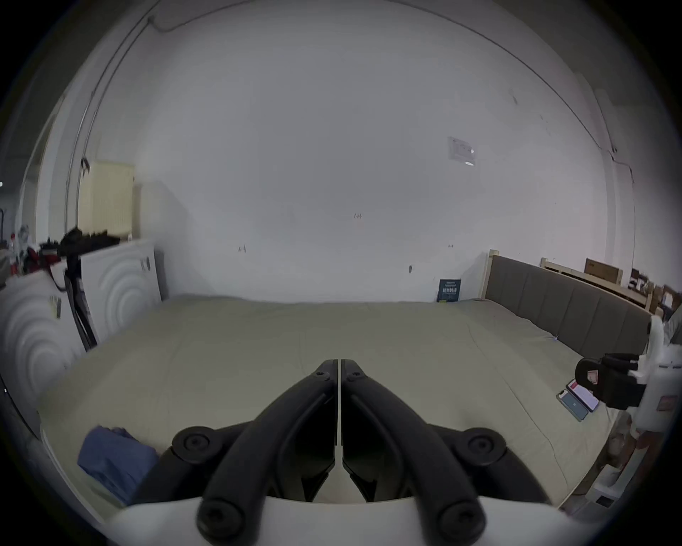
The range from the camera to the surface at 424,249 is 44.5 in.
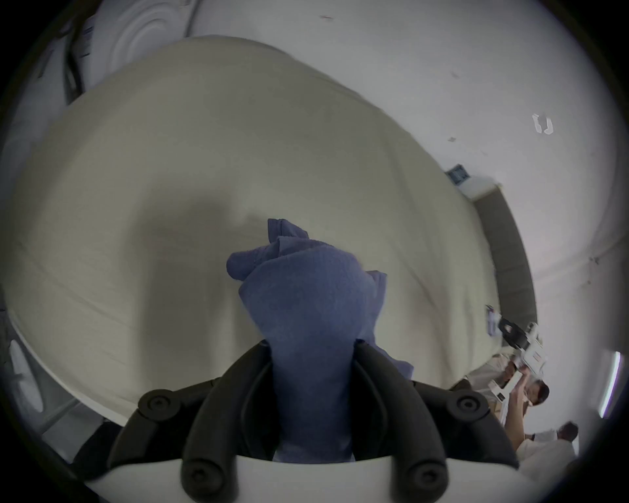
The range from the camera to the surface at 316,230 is 9.6 in.
